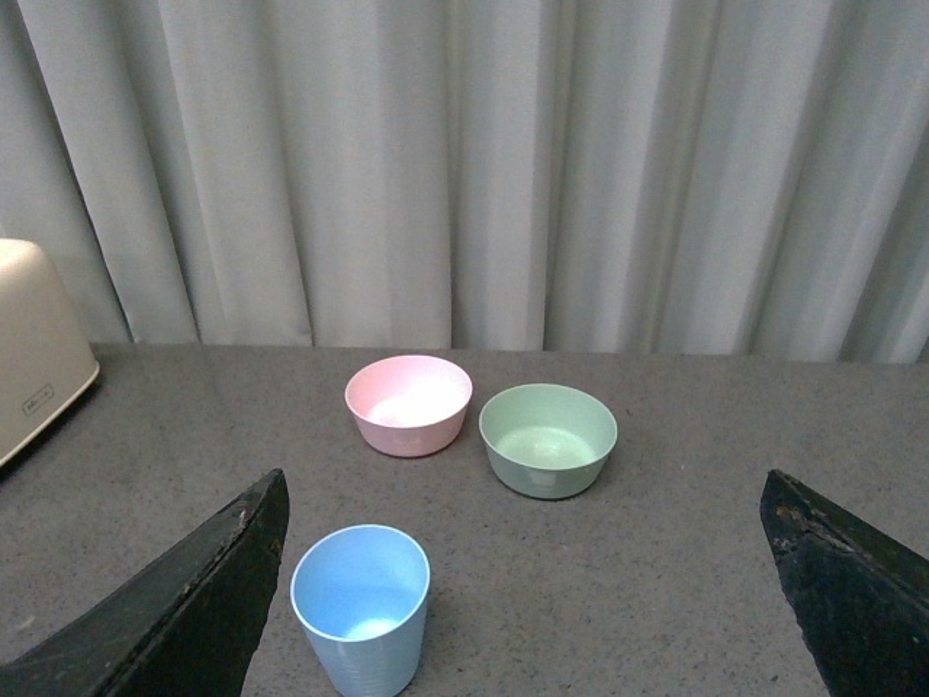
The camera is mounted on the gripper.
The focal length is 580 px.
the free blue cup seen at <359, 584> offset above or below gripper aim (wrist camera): down: 24 cm
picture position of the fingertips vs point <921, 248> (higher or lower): lower
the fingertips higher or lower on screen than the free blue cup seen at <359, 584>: higher
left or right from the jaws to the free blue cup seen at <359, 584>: left
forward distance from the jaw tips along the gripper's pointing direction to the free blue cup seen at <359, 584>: 17 cm
